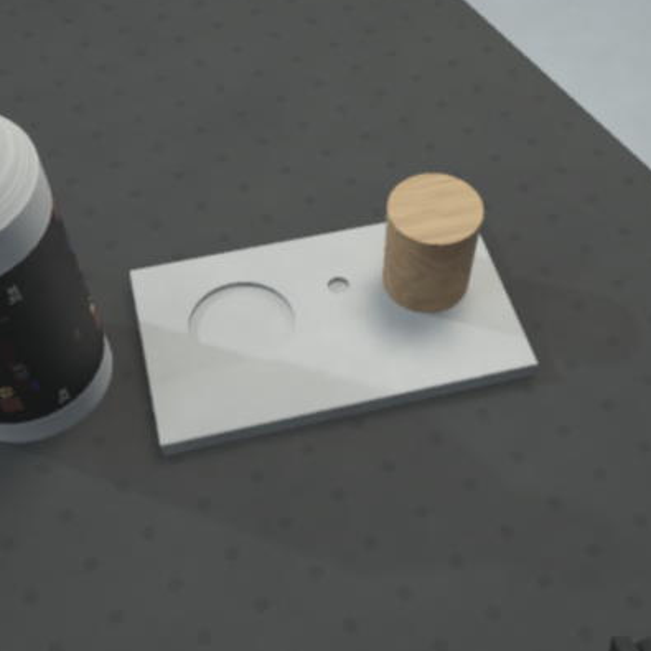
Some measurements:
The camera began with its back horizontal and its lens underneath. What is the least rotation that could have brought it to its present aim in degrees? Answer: 36
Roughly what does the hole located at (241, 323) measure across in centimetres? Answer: 4.7
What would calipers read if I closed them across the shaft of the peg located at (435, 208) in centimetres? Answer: 4.0
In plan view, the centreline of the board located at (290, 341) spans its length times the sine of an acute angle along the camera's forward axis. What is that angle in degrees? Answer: 14
